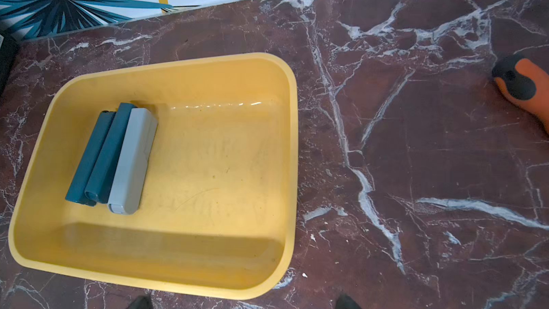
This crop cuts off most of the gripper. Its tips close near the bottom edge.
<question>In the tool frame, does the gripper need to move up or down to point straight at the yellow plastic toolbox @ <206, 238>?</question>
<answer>down</answer>
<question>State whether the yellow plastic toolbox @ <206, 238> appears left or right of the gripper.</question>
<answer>left</answer>
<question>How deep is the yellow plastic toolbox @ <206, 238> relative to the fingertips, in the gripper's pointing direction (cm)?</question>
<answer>16.8</answer>
